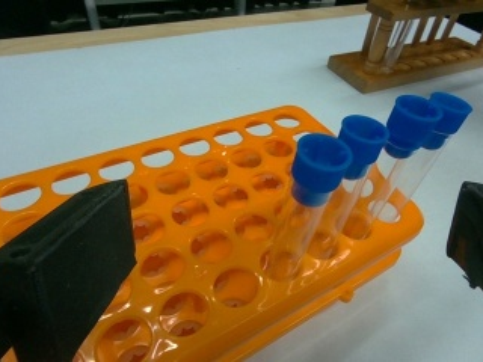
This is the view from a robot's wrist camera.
For the blue-capped test tube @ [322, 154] to be deleted by the crop, which half of the frame should be trimmed off, left or right?
Right.
Sliding the blue-capped test tube straight sideways in the image until it meets the blue screw cap @ [415, 115], which direction would it travel: right or left?
Right.
Going by the picture, should the blue screw cap @ [415, 115] be shifted left or right to make it more off-centre?
Right.
